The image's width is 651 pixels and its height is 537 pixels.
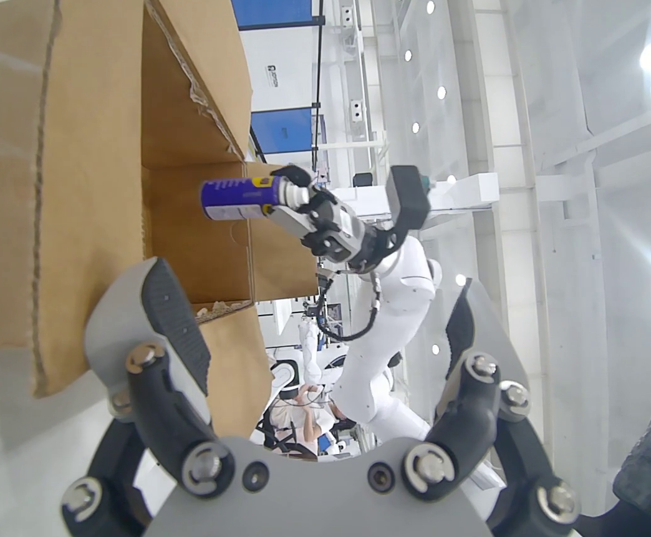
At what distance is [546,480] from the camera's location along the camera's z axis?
0.07 metres

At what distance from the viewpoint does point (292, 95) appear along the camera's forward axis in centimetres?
348.9

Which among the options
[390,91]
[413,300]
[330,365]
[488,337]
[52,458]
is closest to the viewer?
[488,337]

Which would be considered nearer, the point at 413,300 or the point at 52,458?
the point at 52,458

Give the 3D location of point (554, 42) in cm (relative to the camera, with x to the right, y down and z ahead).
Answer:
(318.2, -313.9, 386.4)

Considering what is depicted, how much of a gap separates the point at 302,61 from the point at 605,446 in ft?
20.25

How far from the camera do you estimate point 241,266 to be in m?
0.45

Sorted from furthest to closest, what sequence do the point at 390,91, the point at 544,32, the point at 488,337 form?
1. the point at 390,91
2. the point at 544,32
3. the point at 488,337

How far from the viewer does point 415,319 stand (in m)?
0.47

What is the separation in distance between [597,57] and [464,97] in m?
1.97

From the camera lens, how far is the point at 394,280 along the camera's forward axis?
1.382ft

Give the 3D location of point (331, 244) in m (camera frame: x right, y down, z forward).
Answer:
(0.007, -0.028, 0.350)

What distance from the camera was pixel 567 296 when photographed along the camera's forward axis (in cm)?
428.1

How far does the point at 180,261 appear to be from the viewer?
450 mm

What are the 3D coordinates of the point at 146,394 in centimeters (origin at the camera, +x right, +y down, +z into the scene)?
(-4.5, 3.2, 7.2)

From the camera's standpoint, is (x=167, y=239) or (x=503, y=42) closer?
(x=167, y=239)

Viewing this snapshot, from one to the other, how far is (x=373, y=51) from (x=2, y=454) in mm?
7888

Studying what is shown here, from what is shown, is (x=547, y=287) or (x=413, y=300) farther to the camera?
(x=547, y=287)

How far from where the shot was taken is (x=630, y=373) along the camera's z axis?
137.36 inches

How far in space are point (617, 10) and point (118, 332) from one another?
5.39 m

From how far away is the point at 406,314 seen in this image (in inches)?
18.40

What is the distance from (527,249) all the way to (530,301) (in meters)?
0.83

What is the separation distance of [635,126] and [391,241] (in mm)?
4693
